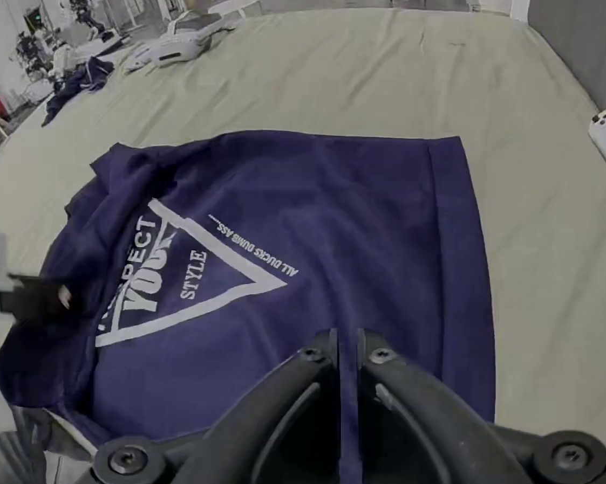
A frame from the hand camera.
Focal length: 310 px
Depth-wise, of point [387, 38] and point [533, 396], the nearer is point [533, 396].
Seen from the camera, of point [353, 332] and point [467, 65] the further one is point [467, 65].
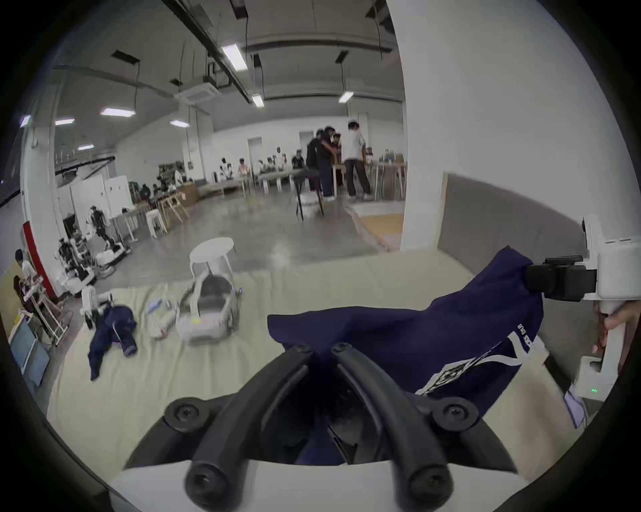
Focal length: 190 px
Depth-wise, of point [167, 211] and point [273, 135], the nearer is point [167, 211].
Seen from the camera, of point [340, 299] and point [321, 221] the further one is point [321, 221].
